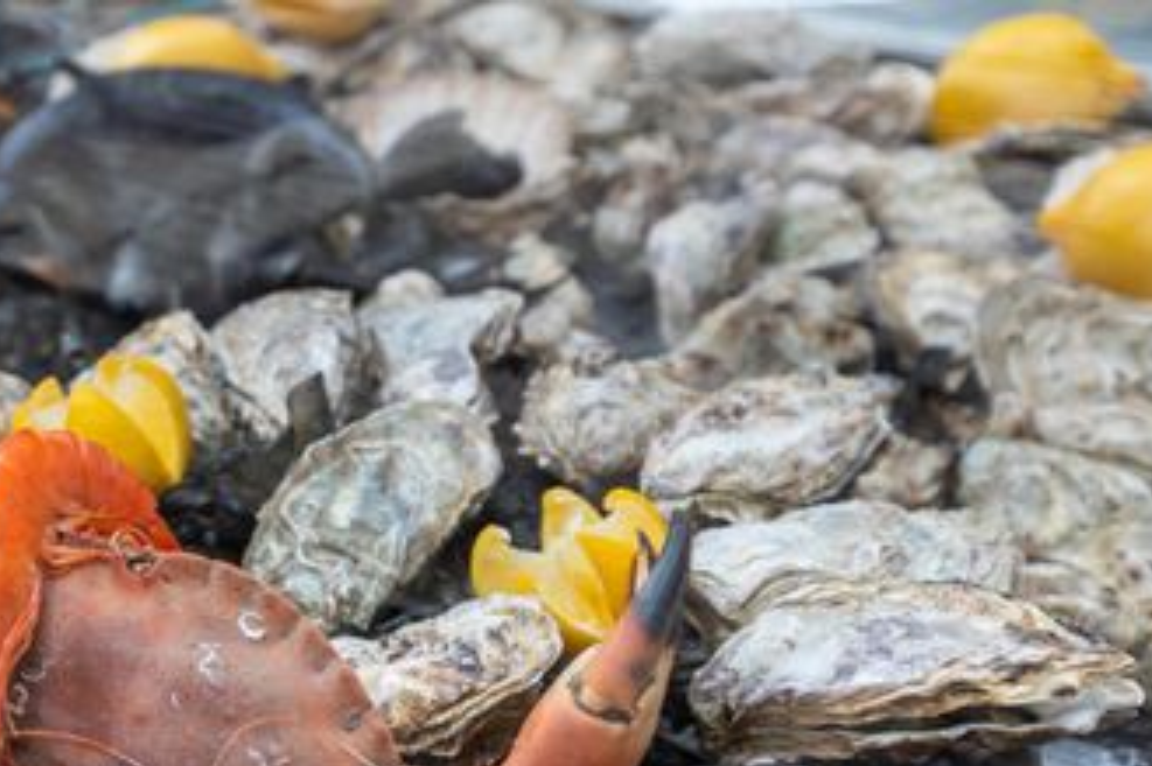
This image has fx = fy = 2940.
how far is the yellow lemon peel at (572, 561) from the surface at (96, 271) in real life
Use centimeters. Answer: 29.2
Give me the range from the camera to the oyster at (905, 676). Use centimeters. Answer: 71.6
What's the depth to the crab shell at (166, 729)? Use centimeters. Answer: 69.7
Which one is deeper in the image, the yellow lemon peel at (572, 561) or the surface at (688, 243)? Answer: surface at (688, 243)
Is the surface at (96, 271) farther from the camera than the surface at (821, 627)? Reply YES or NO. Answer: YES.
